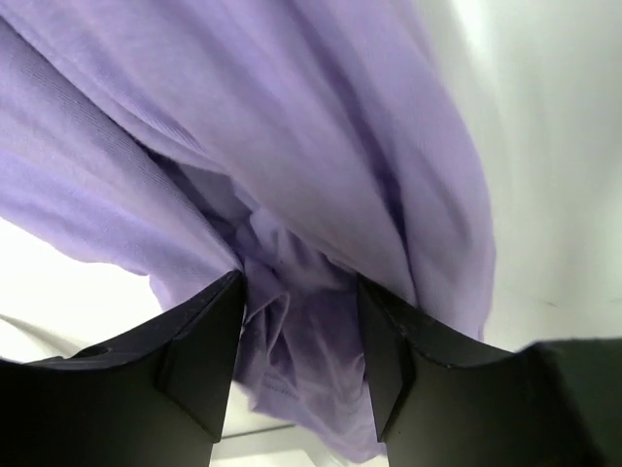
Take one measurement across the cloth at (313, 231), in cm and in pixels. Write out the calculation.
Actual span ≈ 19.1 cm
Edges: (28, 231), (491, 231)
Span in pixels = 491 - 28 = 463 px
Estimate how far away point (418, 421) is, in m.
0.064
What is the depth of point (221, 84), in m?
0.115
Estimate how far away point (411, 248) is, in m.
0.136
